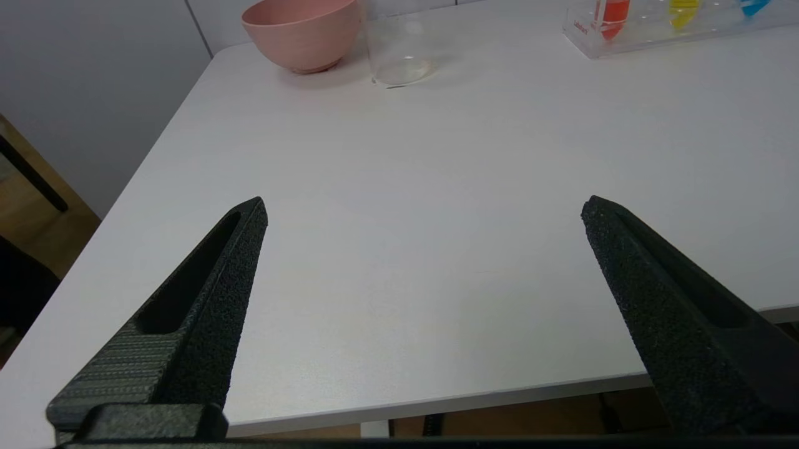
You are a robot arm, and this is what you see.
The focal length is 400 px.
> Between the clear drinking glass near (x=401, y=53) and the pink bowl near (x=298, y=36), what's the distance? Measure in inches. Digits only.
4.9
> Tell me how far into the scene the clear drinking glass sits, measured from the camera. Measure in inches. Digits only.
19.4
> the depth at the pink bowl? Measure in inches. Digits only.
17.9
